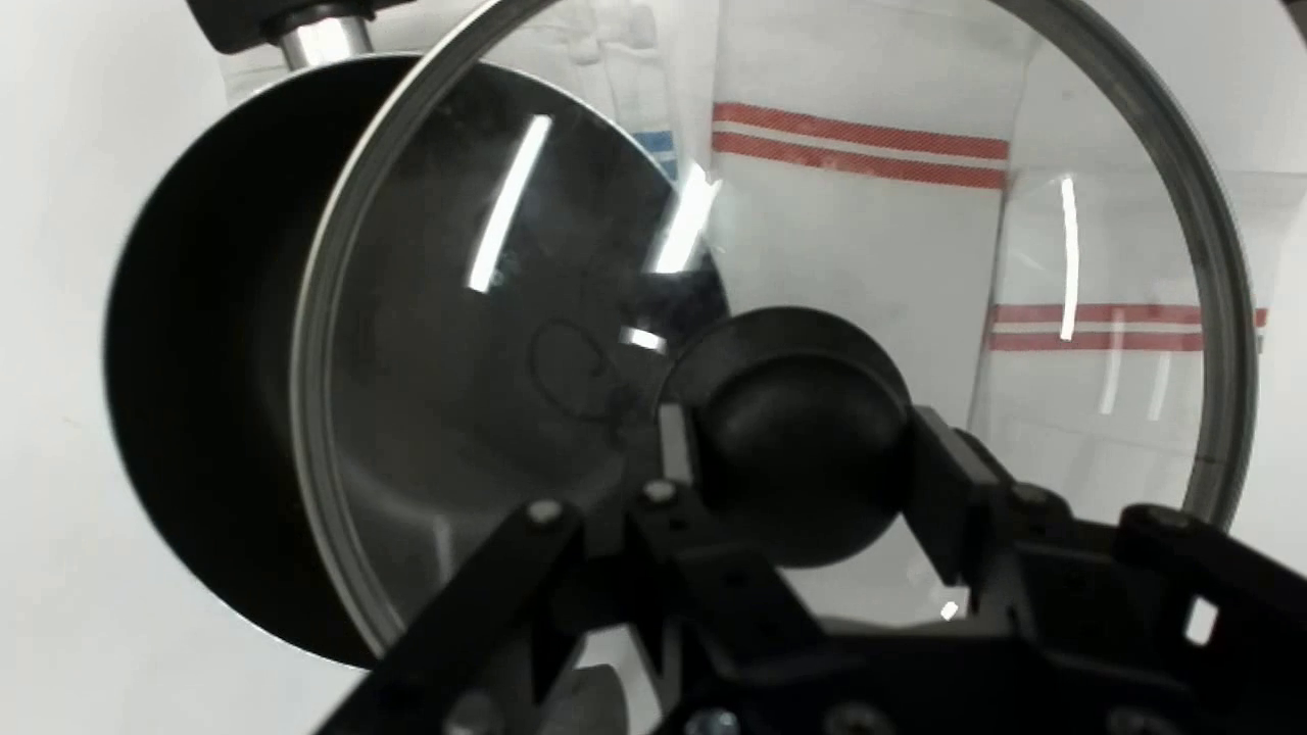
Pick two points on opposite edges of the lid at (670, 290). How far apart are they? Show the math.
True size: about 24.5 cm
Edge pixels: (295, 347), (1226, 207)
Apparent size = sqrt((1226 - 295)^2 + (347 - 207)^2) = 941 px
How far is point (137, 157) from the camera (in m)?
0.379
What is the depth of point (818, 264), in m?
0.383
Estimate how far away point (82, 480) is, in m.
0.401
